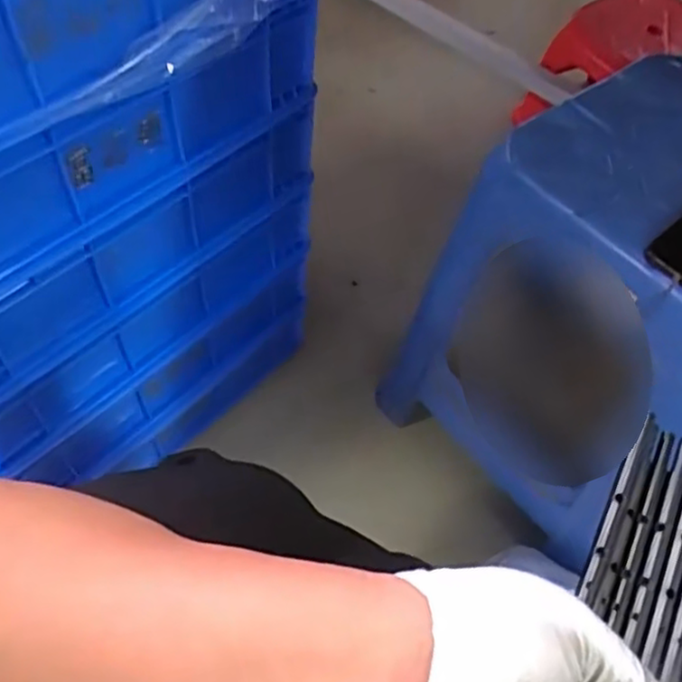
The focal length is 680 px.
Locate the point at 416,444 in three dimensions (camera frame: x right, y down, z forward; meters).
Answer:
(0.095, 0.126, 0.852)

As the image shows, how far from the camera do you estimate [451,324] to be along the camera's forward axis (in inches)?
28.98

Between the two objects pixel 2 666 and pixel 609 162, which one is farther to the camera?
pixel 609 162

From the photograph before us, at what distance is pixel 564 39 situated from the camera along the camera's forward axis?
1.060 m

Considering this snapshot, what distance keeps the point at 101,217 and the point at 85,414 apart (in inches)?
8.27

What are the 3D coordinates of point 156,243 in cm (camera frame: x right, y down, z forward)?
(-15.1, -8.2, 56.3)

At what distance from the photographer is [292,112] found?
591mm

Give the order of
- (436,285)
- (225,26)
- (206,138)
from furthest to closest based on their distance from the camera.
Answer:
(436,285)
(206,138)
(225,26)

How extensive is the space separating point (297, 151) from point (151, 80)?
0.652 ft

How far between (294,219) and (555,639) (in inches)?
20.95

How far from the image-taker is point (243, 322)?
75.2cm

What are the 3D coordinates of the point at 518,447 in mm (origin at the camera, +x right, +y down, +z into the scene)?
(205, 121, 791)

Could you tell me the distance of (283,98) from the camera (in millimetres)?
571

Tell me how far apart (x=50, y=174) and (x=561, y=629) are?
40.4 cm

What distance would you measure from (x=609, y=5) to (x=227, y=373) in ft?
2.673

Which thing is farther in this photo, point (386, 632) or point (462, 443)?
point (462, 443)

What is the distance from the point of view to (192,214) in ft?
1.880

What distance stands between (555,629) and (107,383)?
19.63 inches

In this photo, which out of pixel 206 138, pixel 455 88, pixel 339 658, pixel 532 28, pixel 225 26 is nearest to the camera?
pixel 339 658

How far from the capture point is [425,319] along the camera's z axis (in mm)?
742

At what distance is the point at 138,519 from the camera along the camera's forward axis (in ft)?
0.935

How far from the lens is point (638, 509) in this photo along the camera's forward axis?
287mm

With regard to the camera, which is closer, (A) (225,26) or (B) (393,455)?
(A) (225,26)
